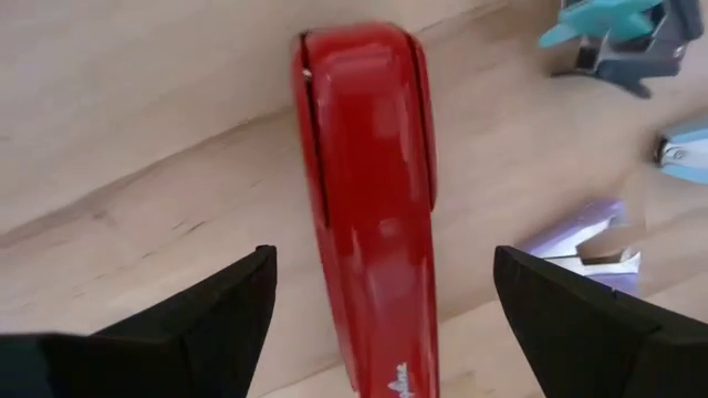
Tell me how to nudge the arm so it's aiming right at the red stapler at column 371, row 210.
1 cm to the left; 2 cm up
